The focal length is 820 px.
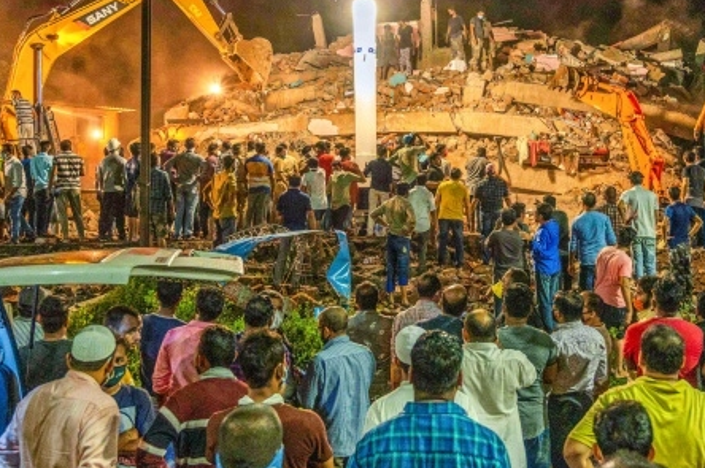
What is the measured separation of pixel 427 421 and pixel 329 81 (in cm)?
3024

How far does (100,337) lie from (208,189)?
1120cm

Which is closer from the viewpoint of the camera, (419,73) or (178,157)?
(178,157)

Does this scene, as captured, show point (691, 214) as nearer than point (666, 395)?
No

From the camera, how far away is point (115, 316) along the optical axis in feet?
18.1

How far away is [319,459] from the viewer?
3772 mm

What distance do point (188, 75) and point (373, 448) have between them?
101 feet

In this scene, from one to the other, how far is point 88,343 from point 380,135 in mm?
23596

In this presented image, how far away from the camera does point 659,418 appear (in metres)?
3.23

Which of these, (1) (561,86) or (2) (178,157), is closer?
(2) (178,157)

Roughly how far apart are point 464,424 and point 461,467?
15 centimetres

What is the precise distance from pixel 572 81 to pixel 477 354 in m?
23.7

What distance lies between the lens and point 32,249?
45.5ft

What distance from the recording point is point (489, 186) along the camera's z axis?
39.9 ft

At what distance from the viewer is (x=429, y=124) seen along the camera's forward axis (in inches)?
1064

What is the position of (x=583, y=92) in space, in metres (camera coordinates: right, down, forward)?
(5.07, -3.10, 17.45)

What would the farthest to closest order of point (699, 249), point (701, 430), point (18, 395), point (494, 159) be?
point (494, 159)
point (699, 249)
point (18, 395)
point (701, 430)

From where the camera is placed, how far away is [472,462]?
9.50ft

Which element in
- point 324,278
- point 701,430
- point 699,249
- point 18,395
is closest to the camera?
point 701,430

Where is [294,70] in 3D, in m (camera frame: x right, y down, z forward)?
(-2.46, -6.99, 34.88)

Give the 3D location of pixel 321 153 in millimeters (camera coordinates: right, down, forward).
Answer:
(-571, -1529, 15423)

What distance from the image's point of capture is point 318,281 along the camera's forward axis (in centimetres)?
1108

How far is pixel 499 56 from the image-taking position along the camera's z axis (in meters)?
31.3
